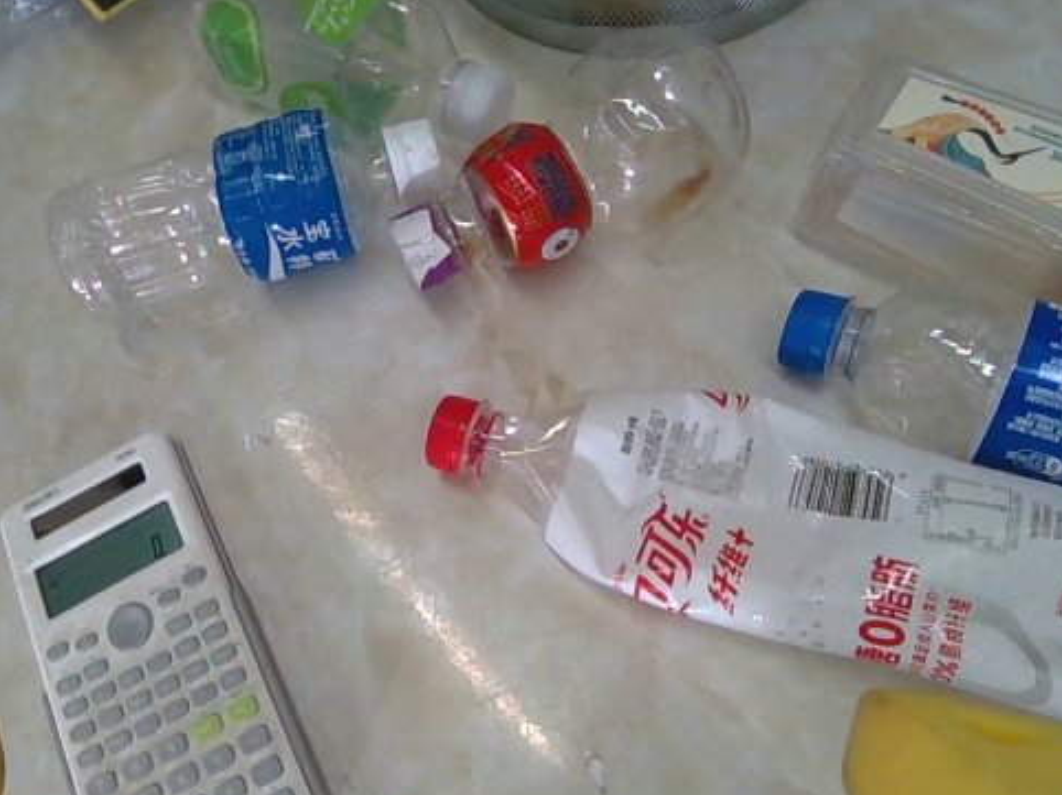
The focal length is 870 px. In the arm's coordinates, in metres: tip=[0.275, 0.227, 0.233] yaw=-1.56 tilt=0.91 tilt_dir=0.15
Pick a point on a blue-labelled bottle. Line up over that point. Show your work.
Blue-labelled bottle: at (1003, 382)
Where the gripper would land: (539, 790)
Error right in the picture ≈ 0.154 m
Error up in the picture ≈ 0.112 m
Picture right, in the arm's axes = (cos(yaw), sin(yaw)) = (cos(-1.56), sin(-1.56)) = (0.011, -1.000)
Picture up, in the arm's axes = (-sin(yaw), cos(yaw)) = (1.000, 0.011)
Move = error right × picture right + error up × picture up = 0.154 × (0.011, -1.000) + 0.112 × (1.000, 0.011) = (0.114, -0.153) m
New position = tip + move = (0.275, 0.227) + (0.114, -0.153) = (0.389, 0.074) m
Length of the move = √(0.114² + (-0.153)²) = 0.191 m
Lined up before the move (within 0.02 m)? 0.191 ≥ 0.02, so no
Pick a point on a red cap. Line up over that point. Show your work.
Red cap: at (450, 430)
Where the gripper would land: (539, 790)
Error right in the picture ≈ -0.023 m
Error up in the picture ≈ 0.120 m
Picture right, in the arm's axes = (cos(yaw), sin(yaw)) = (cos(-1.56), sin(-1.56)) = (0.011, -1.000)
Picture up, in the arm's axes = (-sin(yaw), cos(yaw)) = (1.000, 0.011)
Move = error right × picture right + error up × picture up = -0.023 × (0.011, -1.000) + 0.120 × (1.000, 0.011) = (0.120, 0.024) m
New position = tip + move = (0.275, 0.227) + (0.120, 0.024) = (0.395, 0.251) m
Length of the move = √(0.120² + 0.024²) = 0.122 m
Lined up before the move (within 0.02 m)? 0.122 ≥ 0.02, so no
